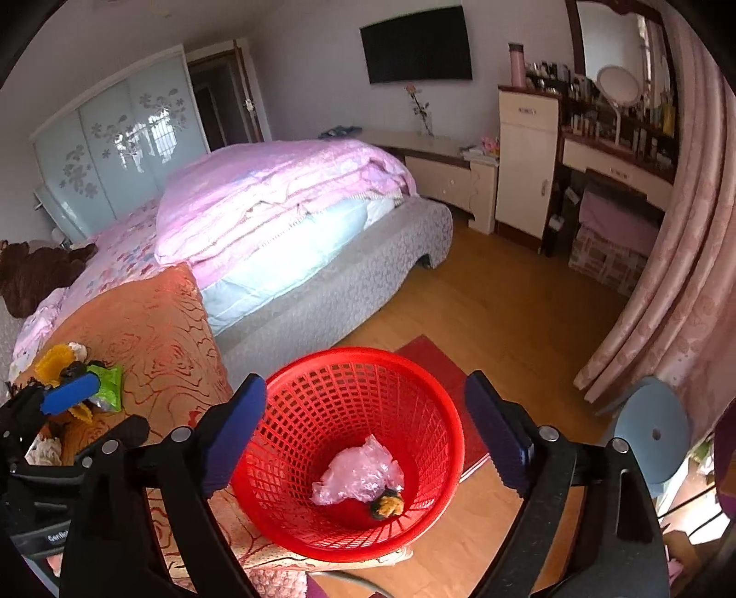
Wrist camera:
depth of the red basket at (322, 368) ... 29.1 centimetres
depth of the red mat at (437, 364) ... 46.9 centimetres
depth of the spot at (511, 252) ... 125.9 centimetres
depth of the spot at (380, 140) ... 175.1 centimetres
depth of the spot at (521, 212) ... 117.9 centimetres
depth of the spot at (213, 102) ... 266.4 centimetres
